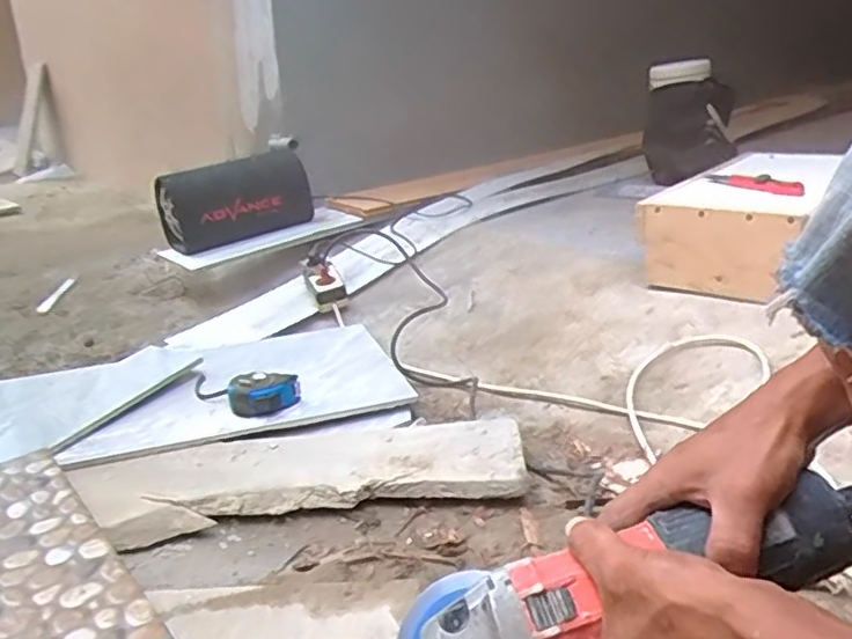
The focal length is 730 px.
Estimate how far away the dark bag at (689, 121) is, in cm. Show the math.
Opposite edges: (679, 59), (679, 182)
Actual size ≈ 28.6 cm
Size in pixels = 182 − 59 = 123 px
Depth = focal length × actual size / size in pixels = 730 × 28.6 / 123 = 169.7 cm
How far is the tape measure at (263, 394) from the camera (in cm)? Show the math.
Opposite edges: (227, 397), (300, 387)
Actual size ≈ 9.4 cm
Size in pixels = √((300 − 227)² + (397 − 387)²) = 74 px
Depth = focal length × actual size / size in pixels = 730 × 9.4 / 74 = 92.7 cm
